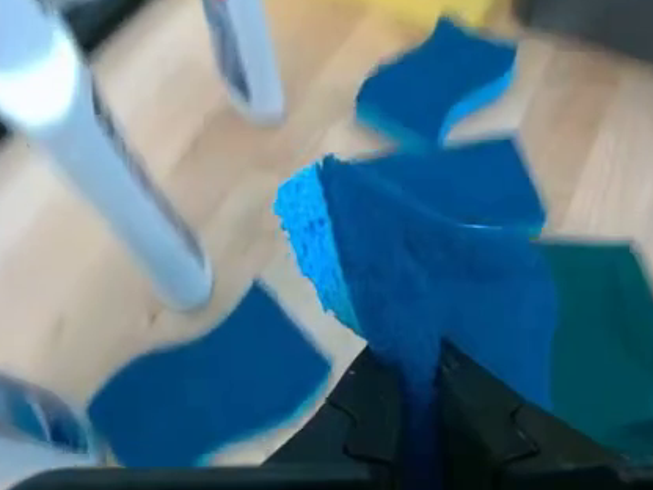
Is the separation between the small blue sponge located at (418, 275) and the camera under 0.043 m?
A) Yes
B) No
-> B
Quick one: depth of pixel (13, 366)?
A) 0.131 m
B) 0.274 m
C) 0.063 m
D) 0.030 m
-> B
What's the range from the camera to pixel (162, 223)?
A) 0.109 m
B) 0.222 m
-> B
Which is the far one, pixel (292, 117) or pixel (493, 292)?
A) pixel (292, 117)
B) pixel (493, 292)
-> A
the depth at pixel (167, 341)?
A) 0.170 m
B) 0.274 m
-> B
